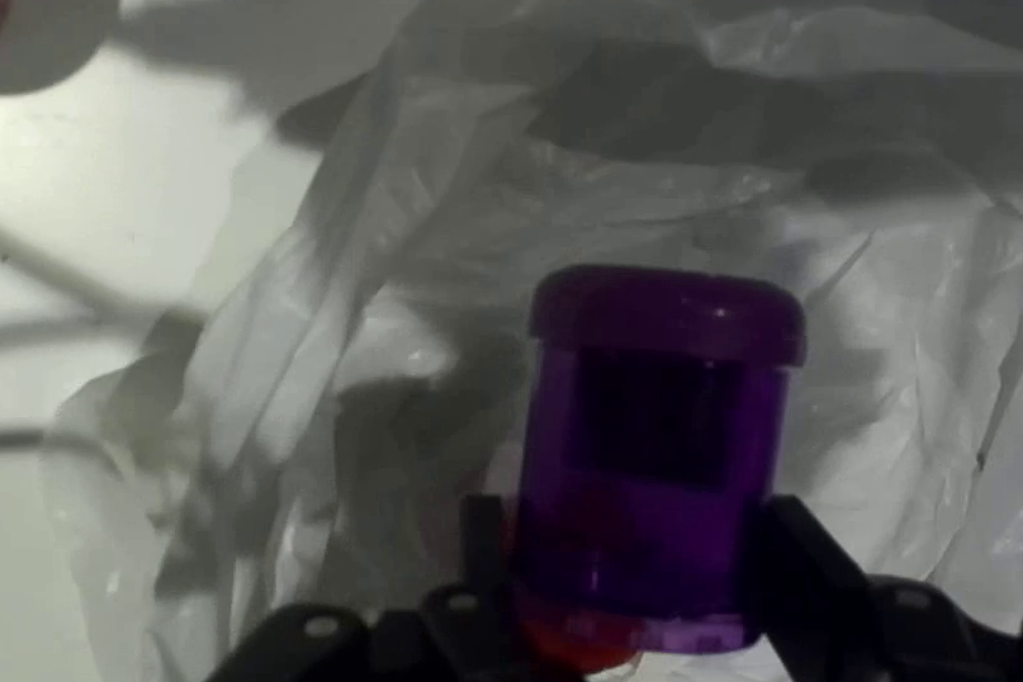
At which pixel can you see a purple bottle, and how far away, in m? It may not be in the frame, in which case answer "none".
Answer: (x=649, y=470), 0.144 metres
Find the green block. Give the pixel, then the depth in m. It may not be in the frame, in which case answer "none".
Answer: none
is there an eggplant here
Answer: No.
